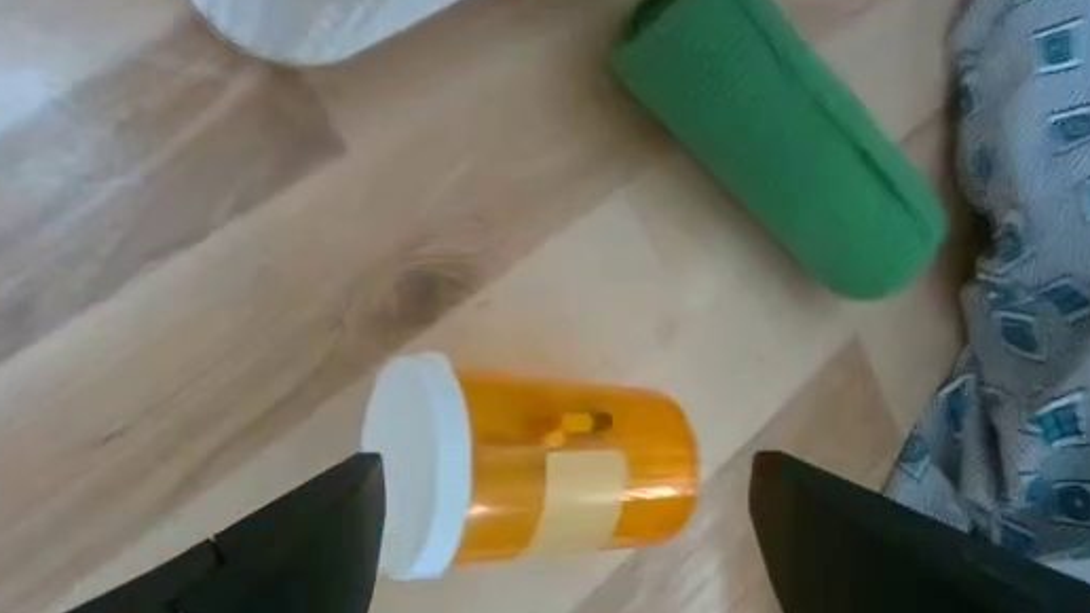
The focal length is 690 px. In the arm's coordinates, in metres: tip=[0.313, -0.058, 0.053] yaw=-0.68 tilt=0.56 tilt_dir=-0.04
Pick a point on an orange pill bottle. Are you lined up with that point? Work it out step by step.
Orange pill bottle: pixel (533, 474)
Where the gripper would land: (509, 455)
Offset right in the picture ≈ 0.006 m
Offset up in the picture ≈ -0.004 m
Picture right, in the arm's axes = (cos(yaw), sin(yaw)) = (cos(-0.68), sin(-0.68)) = (0.778, -0.629)
Picture up, in the arm's axes = (-sin(yaw), cos(yaw)) = (0.629, 0.778)
Move = offset right × picture right + offset up × picture up = 0.006 × (0.778, -0.629) + (-0.004) × (0.629, 0.778) = (0.002, -0.007) m
New position = tip + move = (0.313, -0.058) + (0.002, -0.007) = (0.315, -0.065) m
Length of the move = √(0.002² + (-0.007)²) = 0.007 m
Lined up (within 0.02 m)? 0.007 < 0.02, so yes
